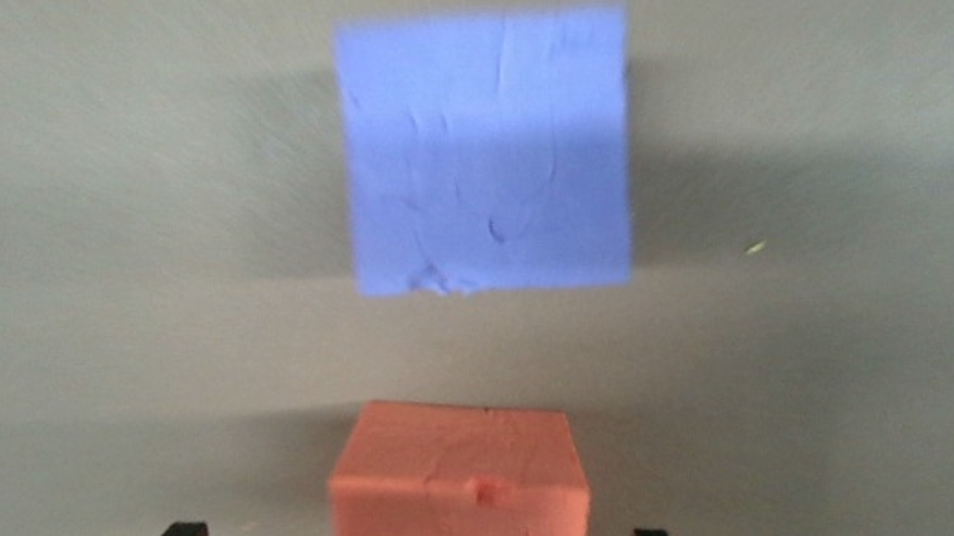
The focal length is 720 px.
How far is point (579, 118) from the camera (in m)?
0.158
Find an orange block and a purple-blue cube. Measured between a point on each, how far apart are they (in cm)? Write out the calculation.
Orange block: at (462, 503), depth ≈ 17.1 cm
Purple-blue cube: at (486, 118), depth ≈ 15.8 cm
Difference in the image plane ≈ 8.9 cm
Depth difference = 17.1 - 15.8 = 1.3 cm
Distance = √(difference in the image plane² + depth difference²) = √(8.9² + 1.3²) = 9.0 cm
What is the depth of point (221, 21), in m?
0.207
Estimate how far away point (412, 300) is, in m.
0.223
